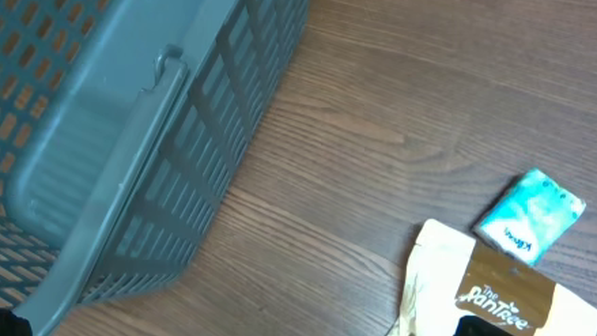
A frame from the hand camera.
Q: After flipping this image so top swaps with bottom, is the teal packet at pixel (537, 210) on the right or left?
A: right
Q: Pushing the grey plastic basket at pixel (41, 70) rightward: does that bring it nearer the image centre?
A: yes
